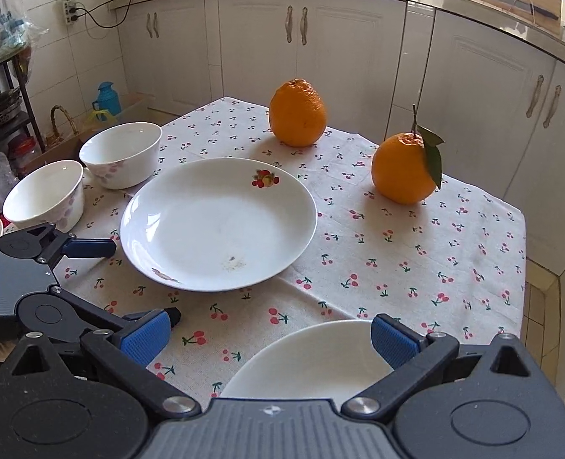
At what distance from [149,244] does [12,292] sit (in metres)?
0.145

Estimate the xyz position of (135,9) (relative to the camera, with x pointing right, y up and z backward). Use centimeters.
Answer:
(-76.6, 119.6, -123.5)

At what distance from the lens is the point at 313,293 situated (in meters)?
0.256

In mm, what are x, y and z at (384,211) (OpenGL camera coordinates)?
(115, 21, -343)

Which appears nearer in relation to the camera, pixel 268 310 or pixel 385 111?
pixel 268 310

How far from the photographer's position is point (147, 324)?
105mm

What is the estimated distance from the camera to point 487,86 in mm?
700

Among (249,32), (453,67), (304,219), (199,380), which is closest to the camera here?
(199,380)

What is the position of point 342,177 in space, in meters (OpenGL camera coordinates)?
(0.074, 0.065, -0.383)

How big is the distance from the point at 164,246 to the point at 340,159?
0.253 m

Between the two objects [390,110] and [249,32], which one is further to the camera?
[249,32]

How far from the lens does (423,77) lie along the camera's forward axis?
81.2 centimetres

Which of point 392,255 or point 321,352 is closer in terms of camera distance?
point 321,352

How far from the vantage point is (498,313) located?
0.808 feet

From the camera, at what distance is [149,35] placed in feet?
4.308

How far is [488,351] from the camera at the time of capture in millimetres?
75

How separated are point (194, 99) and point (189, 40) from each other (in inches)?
12.34

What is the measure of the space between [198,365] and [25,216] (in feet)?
0.917

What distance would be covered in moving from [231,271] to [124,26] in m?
1.844

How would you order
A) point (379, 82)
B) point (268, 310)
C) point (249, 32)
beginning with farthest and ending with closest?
point (249, 32) → point (379, 82) → point (268, 310)

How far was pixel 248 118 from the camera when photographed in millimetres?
495

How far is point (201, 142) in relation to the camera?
1.428 feet

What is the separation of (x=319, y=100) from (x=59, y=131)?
1578 millimetres
